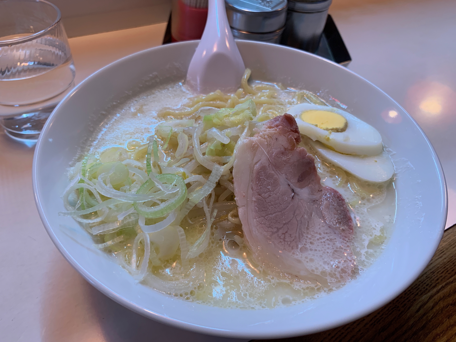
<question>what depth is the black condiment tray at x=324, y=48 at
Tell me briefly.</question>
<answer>31.9 cm from the camera.</answer>
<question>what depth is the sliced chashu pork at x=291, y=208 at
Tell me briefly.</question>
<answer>17.6 cm from the camera.</answer>
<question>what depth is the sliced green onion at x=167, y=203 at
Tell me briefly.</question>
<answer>16.3 cm from the camera.</answer>
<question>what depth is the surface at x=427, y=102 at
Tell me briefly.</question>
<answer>28.9 cm from the camera.</answer>
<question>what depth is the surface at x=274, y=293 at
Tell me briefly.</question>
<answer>15.7 cm from the camera.</answer>
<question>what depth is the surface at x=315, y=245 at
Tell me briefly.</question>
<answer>17.0 cm from the camera.</answer>
